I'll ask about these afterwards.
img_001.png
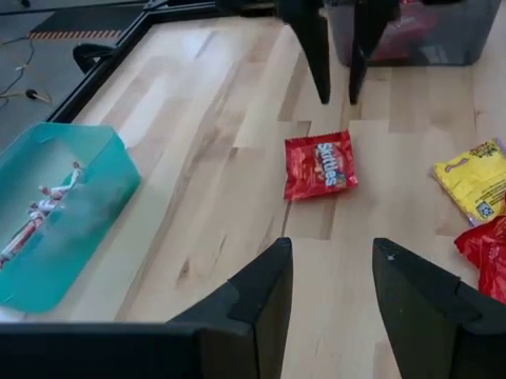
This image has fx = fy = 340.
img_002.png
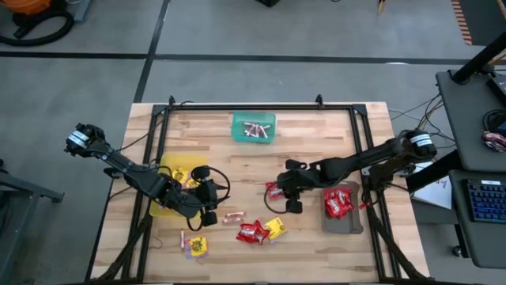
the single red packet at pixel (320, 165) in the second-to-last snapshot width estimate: 2.7 inches
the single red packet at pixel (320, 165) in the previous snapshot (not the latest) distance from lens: 13.2 inches
